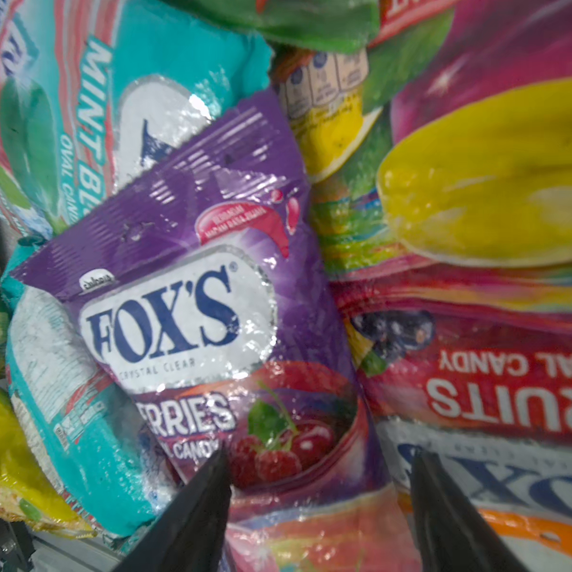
If the two vertical halves of the frame changed places, would the purple pack be found to the right of the centre line?
Yes

If a detector's box for the purple pack landed squarely on the teal packet at column 96, row 449, is the box displaced to the right or left of where it belongs?
Left

